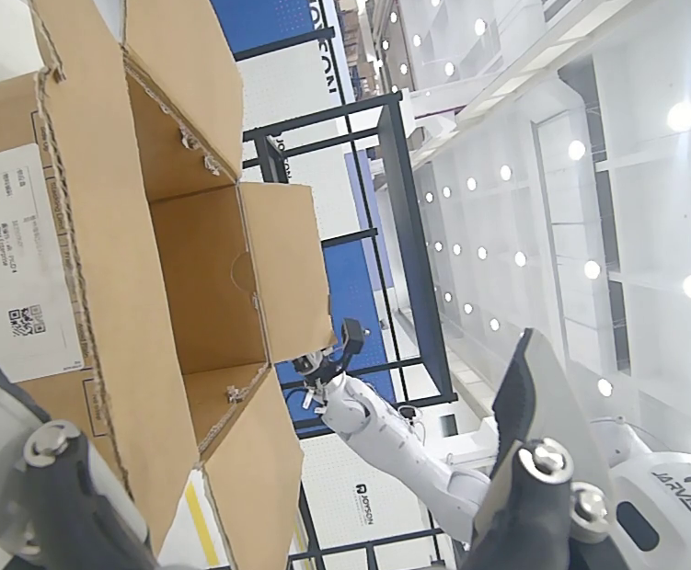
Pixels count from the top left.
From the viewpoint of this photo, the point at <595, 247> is 5.24 m away.
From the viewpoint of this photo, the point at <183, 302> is 0.53 m away.
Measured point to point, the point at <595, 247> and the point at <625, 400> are 1.78 m apart.
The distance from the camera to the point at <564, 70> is 5.18 m.
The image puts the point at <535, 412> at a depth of 0.09 m.
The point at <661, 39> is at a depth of 4.27 m.
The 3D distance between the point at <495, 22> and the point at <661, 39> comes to 1.78 m.
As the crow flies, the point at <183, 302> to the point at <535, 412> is 0.50 m.
